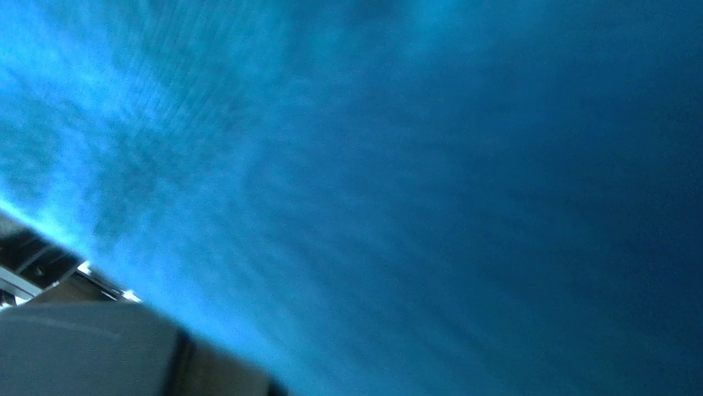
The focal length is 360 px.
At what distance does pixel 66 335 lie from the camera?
3.3 cm

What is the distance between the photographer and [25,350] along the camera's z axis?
3.2 cm

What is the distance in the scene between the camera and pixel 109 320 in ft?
0.111

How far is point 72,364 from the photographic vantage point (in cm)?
3.1

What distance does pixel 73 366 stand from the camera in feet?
0.101

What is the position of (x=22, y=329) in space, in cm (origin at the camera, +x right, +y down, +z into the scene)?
(-3.1, 1.3, 3.3)

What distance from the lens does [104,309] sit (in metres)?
0.035

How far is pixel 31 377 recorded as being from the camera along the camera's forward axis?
0.030 metres

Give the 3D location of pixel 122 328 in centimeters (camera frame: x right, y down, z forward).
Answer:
(-2.1, 1.2, 3.3)

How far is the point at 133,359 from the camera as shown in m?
0.031

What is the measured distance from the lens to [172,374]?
3.1 cm
